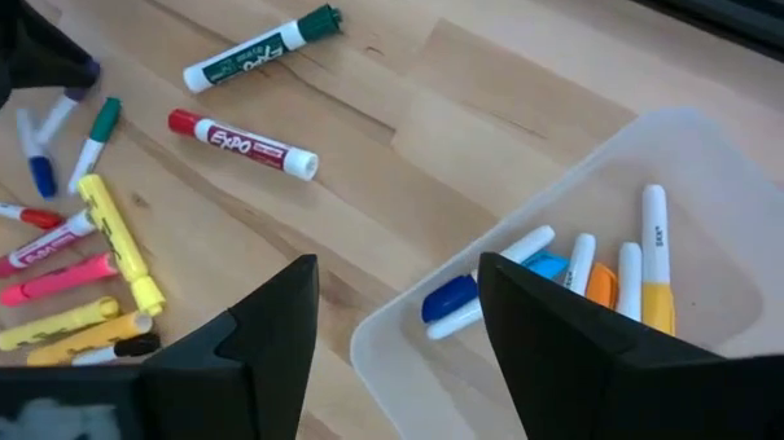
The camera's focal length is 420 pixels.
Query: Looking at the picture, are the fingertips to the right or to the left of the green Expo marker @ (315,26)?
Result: right
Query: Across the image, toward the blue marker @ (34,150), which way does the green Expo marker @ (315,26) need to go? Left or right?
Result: left
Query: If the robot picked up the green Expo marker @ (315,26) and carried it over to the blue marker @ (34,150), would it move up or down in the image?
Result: down
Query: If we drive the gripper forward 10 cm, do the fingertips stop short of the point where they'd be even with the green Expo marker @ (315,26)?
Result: yes
